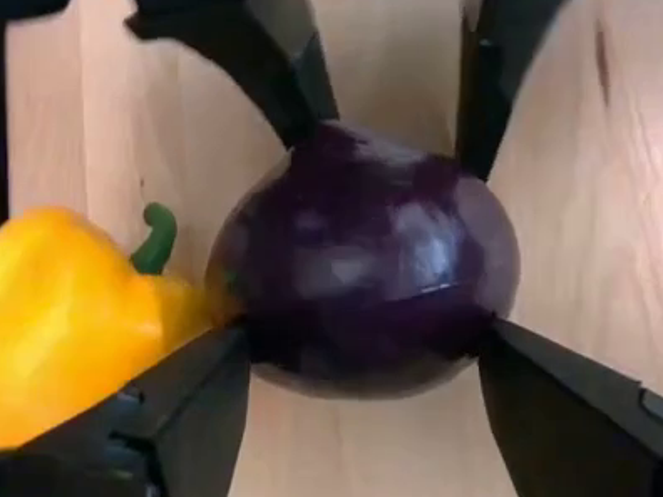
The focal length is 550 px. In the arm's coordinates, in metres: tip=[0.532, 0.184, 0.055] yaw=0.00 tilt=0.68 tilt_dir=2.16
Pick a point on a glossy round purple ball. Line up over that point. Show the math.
Glossy round purple ball: at (365, 265)
Going straight down, the gripper lands at: (367, 344)
Gap right in the picture ≈ 0.011 m
Gap up in the picture ≈ 0.011 m
Picture right, in the arm's axes = (cos(yaw), sin(yaw)) = (cos(0.00), sin(0.00)) = (1.000, 0.000)
Picture up, in the arm's axes = (-sin(yaw), cos(yaw)) = (0.000, 1.000)
Move = gap right × picture right + gap up × picture up = 0.011 × (1.000, 0.000) + 0.011 × (0.000, 1.000) = (0.011, 0.011) m
New position = tip + move = (0.532, 0.184) + (0.011, 0.011) = (0.543, 0.195) m
Length of the move = √(0.011² + 0.011²) = 0.016 m
Already lined up (within 0.02 m)? 0.016 < 0.02, so yes
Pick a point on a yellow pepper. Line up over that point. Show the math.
Yellow pepper: at (49, 328)
Going straight down, the gripper lands at: (367, 344)
Gap right in the picture ≈ -0.067 m
Gap up in the picture ≈ 0.004 m
Picture right, in the arm's axes = (cos(yaw), sin(yaw)) = (cos(0.00), sin(0.00)) = (1.000, 0.000)
Picture up, in the arm's axes = (-sin(yaw), cos(yaw)) = (0.000, 1.000)
Move = gap right × picture right + gap up × picture up = -0.067 × (1.000, 0.000) + 0.004 × (0.000, 1.000) = (-0.067, 0.004) m
New position = tip + move = (0.532, 0.184) + (-0.067, 0.004) = (0.465, 0.188) m
Length of the move = √((-0.067)² + 0.004²) = 0.067 m
Already lined up (within 0.02 m)? 0.067 ≥ 0.02, so no
